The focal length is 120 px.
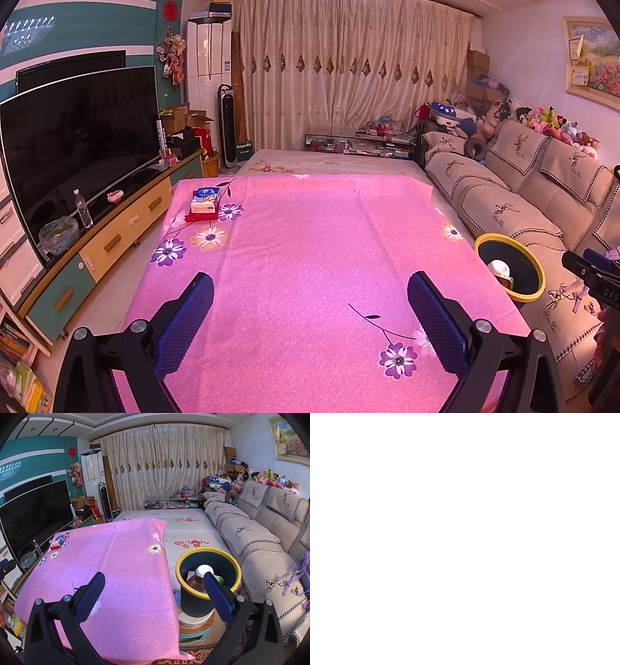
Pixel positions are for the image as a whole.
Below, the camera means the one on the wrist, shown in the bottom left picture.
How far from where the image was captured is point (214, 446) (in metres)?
1.831

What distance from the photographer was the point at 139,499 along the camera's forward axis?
286.1 centimetres

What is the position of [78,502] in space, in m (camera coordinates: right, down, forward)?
(-1.424, -0.721, 1.841)

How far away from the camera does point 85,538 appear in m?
0.514

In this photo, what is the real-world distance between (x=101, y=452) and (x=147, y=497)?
164.2 cm

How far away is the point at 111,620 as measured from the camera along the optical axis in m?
0.196

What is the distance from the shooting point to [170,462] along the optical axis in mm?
2310

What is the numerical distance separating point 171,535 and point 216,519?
65.2 centimetres

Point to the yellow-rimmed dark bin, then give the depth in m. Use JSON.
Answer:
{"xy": [195, 603], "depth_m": 0.333}

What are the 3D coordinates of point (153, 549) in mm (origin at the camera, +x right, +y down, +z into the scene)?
(0, 30, 398)

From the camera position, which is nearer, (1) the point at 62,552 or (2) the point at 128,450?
(1) the point at 62,552

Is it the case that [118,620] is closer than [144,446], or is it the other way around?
[118,620]

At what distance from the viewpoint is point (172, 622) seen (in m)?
0.190

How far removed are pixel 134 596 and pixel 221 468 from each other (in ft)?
10.004

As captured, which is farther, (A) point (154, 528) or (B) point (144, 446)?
(B) point (144, 446)

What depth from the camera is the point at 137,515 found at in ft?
7.484

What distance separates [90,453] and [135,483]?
4.528 ft

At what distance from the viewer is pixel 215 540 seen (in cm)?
129.5
